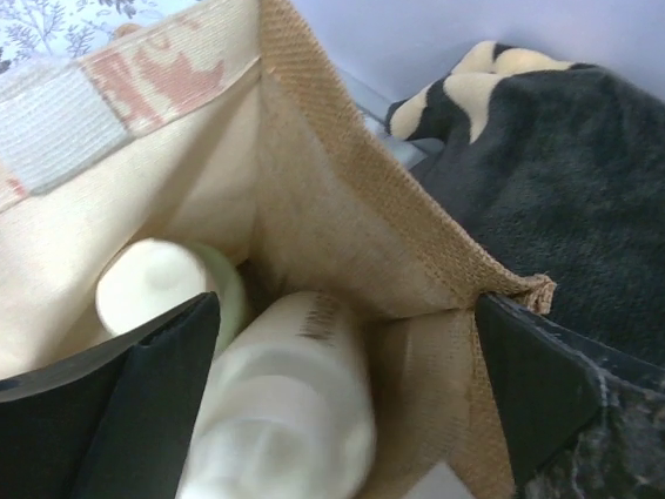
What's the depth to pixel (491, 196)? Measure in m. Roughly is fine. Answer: about 0.20 m
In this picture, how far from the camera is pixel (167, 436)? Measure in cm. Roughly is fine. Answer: about 11 cm
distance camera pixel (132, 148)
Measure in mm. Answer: about 170 mm
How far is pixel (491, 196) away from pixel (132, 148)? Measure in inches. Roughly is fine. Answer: about 6 in
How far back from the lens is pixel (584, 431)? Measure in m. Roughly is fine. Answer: about 0.08 m
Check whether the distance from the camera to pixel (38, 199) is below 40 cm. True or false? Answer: true
